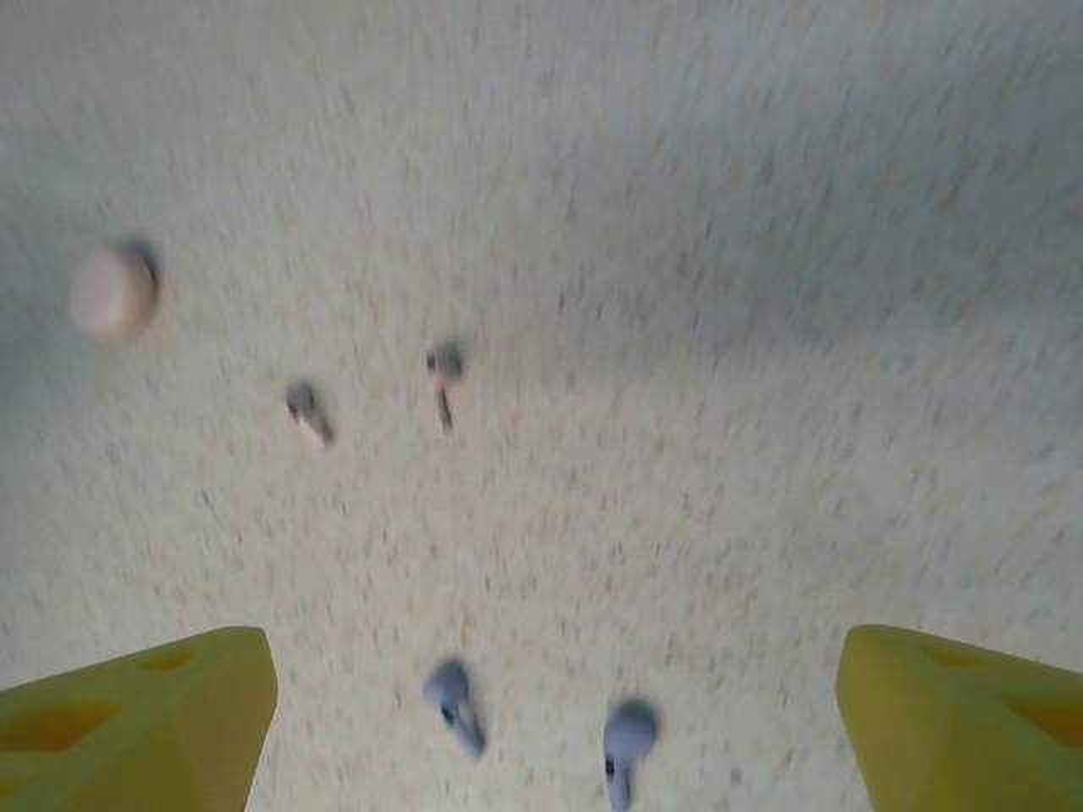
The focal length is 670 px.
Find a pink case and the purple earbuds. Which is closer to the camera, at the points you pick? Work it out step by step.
Pink case: pixel (114, 293), depth ≈ 33.3 cm
Purple earbuds: pixel (452, 706), depth ≈ 24.0 cm
Depths: 24.0 < 33.3
Answer: purple earbuds
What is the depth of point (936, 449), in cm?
20.3
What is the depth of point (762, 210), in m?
0.23
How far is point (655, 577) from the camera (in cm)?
22.9
